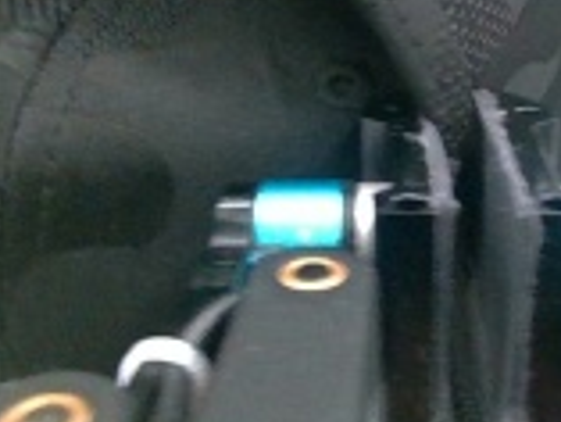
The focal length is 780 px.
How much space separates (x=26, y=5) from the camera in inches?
4.09

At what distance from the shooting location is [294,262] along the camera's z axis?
0.256 ft

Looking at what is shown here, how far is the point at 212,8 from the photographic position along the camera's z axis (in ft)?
0.34

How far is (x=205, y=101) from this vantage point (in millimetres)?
105

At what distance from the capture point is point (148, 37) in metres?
0.10

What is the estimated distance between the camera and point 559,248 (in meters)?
0.08

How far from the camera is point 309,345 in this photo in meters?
0.07

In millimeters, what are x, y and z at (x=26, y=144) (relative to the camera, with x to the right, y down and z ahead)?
(-32, -9, 103)

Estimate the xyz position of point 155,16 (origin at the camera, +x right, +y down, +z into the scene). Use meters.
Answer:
(-0.016, -0.026, 0.103)

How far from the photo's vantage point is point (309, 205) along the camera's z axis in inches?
3.69

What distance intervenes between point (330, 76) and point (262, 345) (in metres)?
0.05

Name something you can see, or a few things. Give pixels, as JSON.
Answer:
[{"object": "crown fabric", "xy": [466, 105]}]
